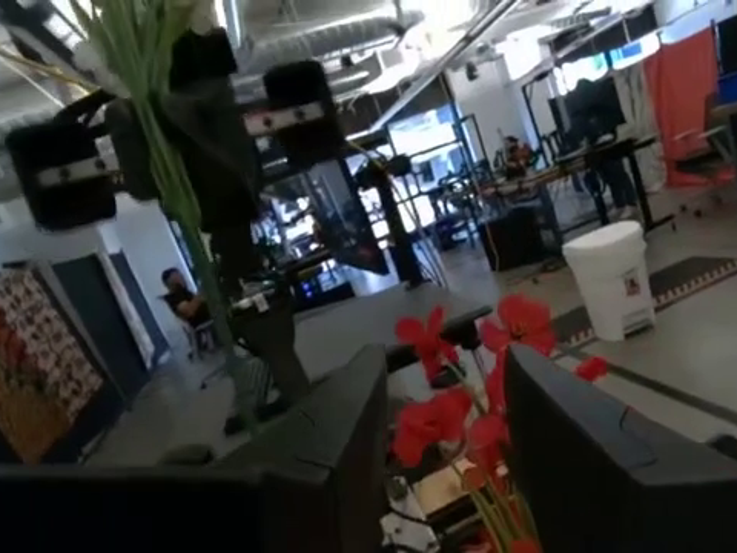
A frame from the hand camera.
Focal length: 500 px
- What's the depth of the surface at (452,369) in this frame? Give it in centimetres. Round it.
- Estimated at 23 cm.
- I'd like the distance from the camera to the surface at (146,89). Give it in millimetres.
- Close to 261 mm.
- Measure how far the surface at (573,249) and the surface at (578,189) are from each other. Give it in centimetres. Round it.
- roughly 232 cm
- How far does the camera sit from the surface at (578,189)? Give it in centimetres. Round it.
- Around 470 cm.
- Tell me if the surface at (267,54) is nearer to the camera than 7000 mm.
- yep
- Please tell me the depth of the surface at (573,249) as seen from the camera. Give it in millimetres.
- Depth: 2680 mm.
